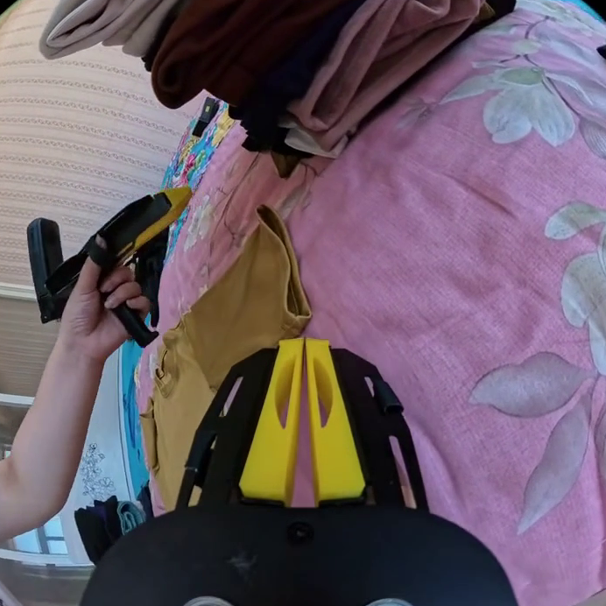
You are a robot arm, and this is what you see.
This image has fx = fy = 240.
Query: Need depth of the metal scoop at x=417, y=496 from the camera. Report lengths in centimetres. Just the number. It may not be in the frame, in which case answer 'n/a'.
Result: n/a
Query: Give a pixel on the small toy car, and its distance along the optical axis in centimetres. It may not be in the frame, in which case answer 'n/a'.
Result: n/a
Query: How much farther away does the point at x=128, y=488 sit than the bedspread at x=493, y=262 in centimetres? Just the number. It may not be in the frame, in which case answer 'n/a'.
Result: 72.7
